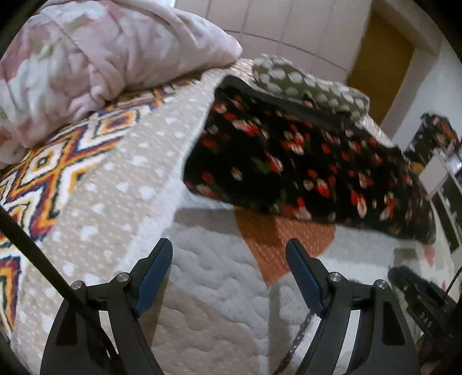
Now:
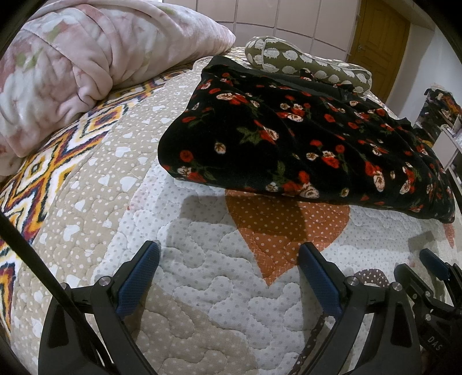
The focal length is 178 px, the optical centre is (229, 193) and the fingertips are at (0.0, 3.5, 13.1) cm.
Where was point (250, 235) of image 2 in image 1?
[254, 246]
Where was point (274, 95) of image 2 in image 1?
[280, 123]
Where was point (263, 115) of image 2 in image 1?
[271, 146]
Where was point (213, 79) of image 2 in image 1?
[227, 103]
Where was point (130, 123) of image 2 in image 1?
[145, 132]
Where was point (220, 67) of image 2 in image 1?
[232, 89]
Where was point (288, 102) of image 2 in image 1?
[291, 131]
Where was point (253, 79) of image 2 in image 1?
[262, 104]
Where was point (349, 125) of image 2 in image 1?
[342, 156]
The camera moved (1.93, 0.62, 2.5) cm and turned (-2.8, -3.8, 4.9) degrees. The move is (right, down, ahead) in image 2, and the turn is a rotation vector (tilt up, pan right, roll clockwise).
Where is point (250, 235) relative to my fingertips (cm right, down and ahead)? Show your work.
In image 1: (254, 246)
Lens distortion: small
Without the rotation = (254, 246) rotated by (2.8, 3.8, -4.9) degrees = (270, 234)
Parallax in x = 270 - 250 = 20 px
Pixels from centre = 270 - 229 = 41 px
Depth = (focal length * move right - pixels from centre * move ahead) / parallax = (178 * 1.93 - 41 * 2.5) / 20 = (343.54 - 102.5) / 20 = 241.04 / 20 = 12.1 cm
Right of the camera = (x - centre x) * depth / focal length = (250 - 229) * 12.1 / 178 = 1.4 cm
Down from the camera = (y - centre y) * depth / focal length = (235 - 193) * 12.1 / 178 = 2.9 cm
From the fingertips = (right, down, depth) - fingertips = (1.4, 2.9, 12.1) - (0.0, 3.5, 13.1) = (1.4, -0.6, -1.0) cm
Would closing now pinch that exact spot? yes
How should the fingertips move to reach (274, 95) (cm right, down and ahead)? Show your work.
In image 1: (280, 123)
Lens distortion: too large to triangulate
Estimated depth ~ 17.7 cm
Right of the camera ~ 5.2 cm
Down from the camera ~ -11.3 cm
From the fingertips = (right, down, depth) - fingertips = (5.2, -11.3, 17.7) - (0.0, 3.5, 13.1) = (5.2, -14.8, 4.6) cm
Would closing now pinch that exact spot? no
